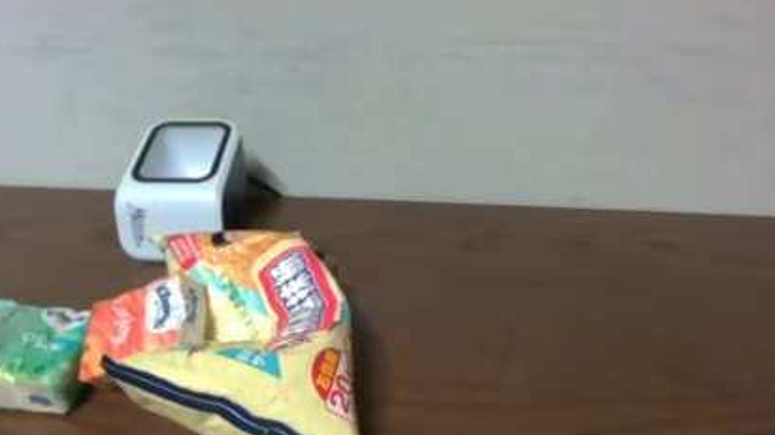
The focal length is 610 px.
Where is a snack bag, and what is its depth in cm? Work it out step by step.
Location: (155, 319)
Endpoints: (83, 352), (205, 297)
Size in the image = √((205 − 83)² + (352 − 297)²) = 134 px
Real size ≈ 7.7 cm
Depth = focal length × real size ÷ size in the image = 610 × 7.7 ÷ 134 = 35.1 cm
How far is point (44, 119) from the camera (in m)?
0.612
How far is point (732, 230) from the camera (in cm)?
55.9
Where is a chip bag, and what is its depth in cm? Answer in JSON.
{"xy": [255, 390], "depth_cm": 27.8}
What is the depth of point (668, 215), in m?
0.583
